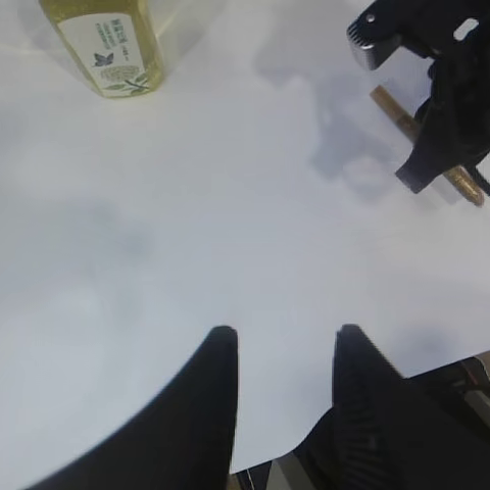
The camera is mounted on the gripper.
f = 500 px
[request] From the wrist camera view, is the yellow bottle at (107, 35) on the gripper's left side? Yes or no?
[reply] yes
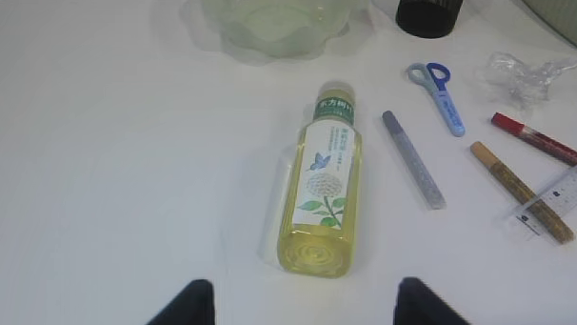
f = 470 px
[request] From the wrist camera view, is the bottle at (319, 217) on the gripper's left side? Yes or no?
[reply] no
